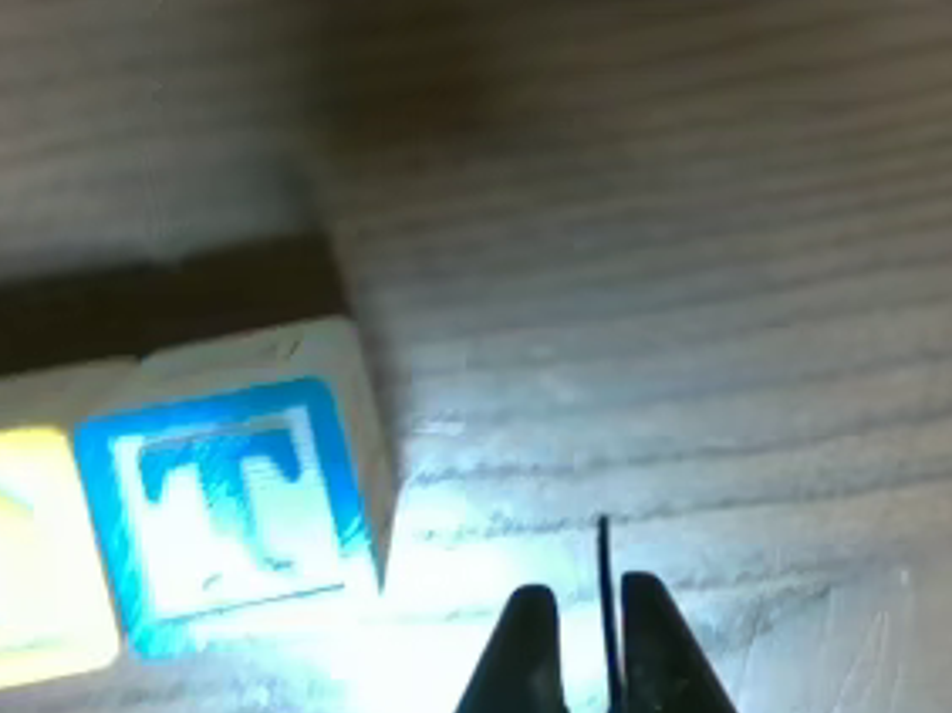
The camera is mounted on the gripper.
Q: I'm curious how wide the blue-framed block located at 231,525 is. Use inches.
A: Looks like 1.1 in.
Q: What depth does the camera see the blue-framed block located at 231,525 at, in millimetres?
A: It's 124 mm away.
